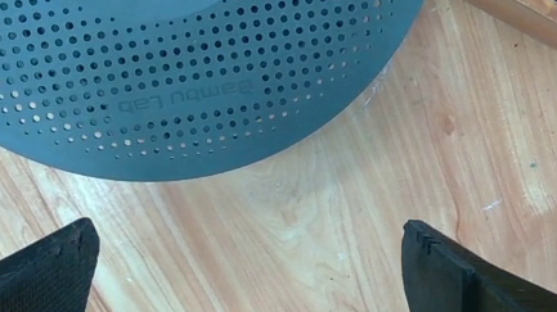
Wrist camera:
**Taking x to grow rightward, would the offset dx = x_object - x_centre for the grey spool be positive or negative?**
Negative

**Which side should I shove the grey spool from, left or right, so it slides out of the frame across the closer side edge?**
Right

